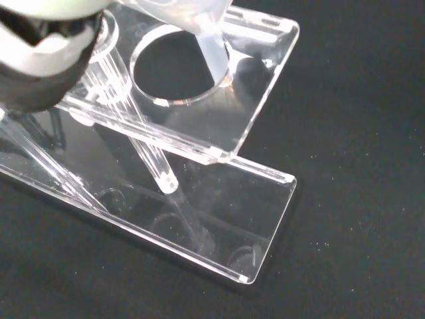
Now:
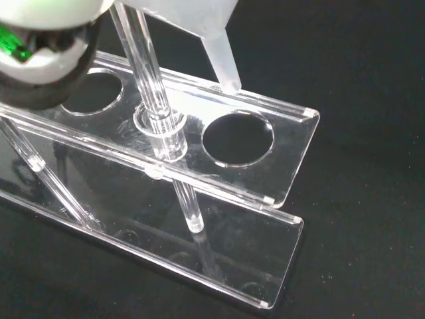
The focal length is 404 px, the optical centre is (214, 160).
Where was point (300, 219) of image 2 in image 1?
[292, 177]
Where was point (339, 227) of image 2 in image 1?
[340, 185]
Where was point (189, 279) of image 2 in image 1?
[159, 248]
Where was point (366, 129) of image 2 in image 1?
[380, 67]
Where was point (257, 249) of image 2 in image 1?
[240, 212]
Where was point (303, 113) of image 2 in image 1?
[277, 27]
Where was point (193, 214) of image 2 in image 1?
[163, 172]
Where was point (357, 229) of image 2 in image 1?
[362, 187]
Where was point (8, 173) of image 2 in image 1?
out of view
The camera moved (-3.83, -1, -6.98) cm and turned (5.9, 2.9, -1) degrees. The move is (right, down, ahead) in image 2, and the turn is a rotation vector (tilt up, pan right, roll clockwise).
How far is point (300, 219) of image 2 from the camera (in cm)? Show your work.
In image 1: (292, 177)
Lens distortion: small
With the camera's turn undone = (292, 177) rotated by (-5.9, -2.9, 1) degrees = (271, 220)
Disparity in x = 271 - 300 = -29 px
Pixels from centre = 271 - 214 = 57 px
Depth = (focal length * move right - pixels from centre * move ahead) / disparity = (404 * (-3.83) - 57 * (-6.98)) / (-29) = (-1547.32 - (-397.86)) / (-29) = -1149.46 / (-29) = 39.6 cm
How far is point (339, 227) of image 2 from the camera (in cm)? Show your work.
In image 1: (340, 185)
Lens distortion: small
With the camera's turn undone = (340, 185) rotated by (-5.9, -2.9, 1) degrees = (318, 229)
Disparity in x = 318 - 339 = -21 px
Pixels from centre = 318 - 214 = 104 px
Depth = (focal length * move right - pixels from centre * move ahead) / disparity = (404 * (-3.83) - 104 * (-6.98)) / (-21) = (-1547.32 - (-725.92)) / (-21) = -821.4 / (-21) = 39.1 cm
